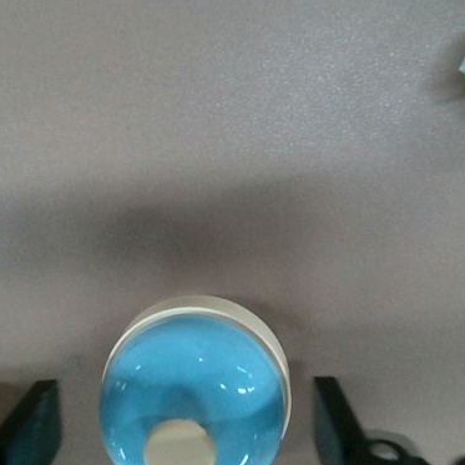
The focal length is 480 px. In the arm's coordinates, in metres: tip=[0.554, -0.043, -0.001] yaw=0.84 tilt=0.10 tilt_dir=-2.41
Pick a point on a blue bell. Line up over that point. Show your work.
Blue bell: pixel (193, 403)
Going straight down, the gripper lands at: (185, 392)
Gap right in the picture ≈ 0.008 m
Gap up in the picture ≈ 0.012 m, ignoring height (the point only appears below the landing spot because of the viewpoint)
Picture right, in the arm's axes = (cos(yaw), sin(yaw)) = (cos(0.84), sin(0.84)) = (0.667, 0.745)
Picture up, in the arm's axes = (-sin(yaw), cos(yaw)) = (-0.745, 0.667)
Move = gap right × picture right + gap up × picture up = 0.008 × (0.667, 0.745) + 0.012 × (-0.745, 0.667) = (-0.004, 0.014) m
New position = tip + move = (0.554, -0.043) + (-0.004, 0.014) = (0.550, -0.029) m
Length of the move = √((-0.004)² + 0.014²) = 0.015 m
Lined up to begin with (within 0.02 m)? 0.015 < 0.02, so yes
